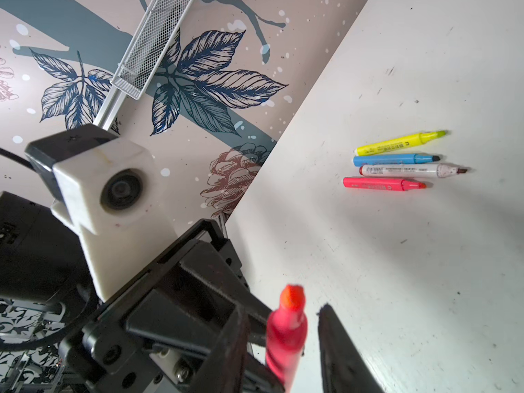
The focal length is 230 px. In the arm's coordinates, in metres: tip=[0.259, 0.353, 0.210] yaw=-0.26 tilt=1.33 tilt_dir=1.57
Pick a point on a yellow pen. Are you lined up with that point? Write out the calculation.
Yellow pen: pixel (396, 144)
Spot straight below the gripper: (450, 365)
Error right in the image ≈ 0.044 m (measured parallel to the ground, though from here the point appears left of the landing spot)
Error up in the image ≈ 0.225 m
Image right, in the arm's axes = (cos(yaw), sin(yaw)) = (cos(-0.26), sin(-0.26)) = (0.966, -0.257)
Image up, in the arm's axes = (-sin(yaw), cos(yaw)) = (0.257, 0.966)
Move = error right × image right + error up × image up = 0.044 × (0.966, -0.257) + 0.225 × (0.257, 0.966) = (0.100, 0.206) m
Target = tip + move = (0.259, 0.353) + (0.100, 0.206) = (0.359, 0.559) m
Length of the move = √(0.100² + 0.206²) = 0.229 m
Lined up (within 0.02 m)? 0.229 ≥ 0.02, so no
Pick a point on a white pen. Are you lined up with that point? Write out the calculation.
White pen: pixel (403, 169)
Spot straight below the gripper: (450, 365)
Error right in the image ≈ 0.038 m (measured parallel to the ground, though from here the point appears left of the landing spot)
Error up in the image ≈ 0.182 m
Image right, in the arm's axes = (cos(yaw), sin(yaw)) = (cos(-0.26), sin(-0.26)) = (0.966, -0.257)
Image up, in the arm's axes = (-sin(yaw), cos(yaw)) = (0.257, 0.966)
Move = error right × image right + error up × image up = 0.038 × (0.966, -0.257) + 0.182 × (0.257, 0.966) = (0.083, 0.166) m
Target = tip + move = (0.259, 0.353) + (0.083, 0.166) = (0.342, 0.519) m
Length of the move = √(0.083² + 0.166²) = 0.186 m
Lined up (within 0.02 m)? 0.186 ≥ 0.02, so no
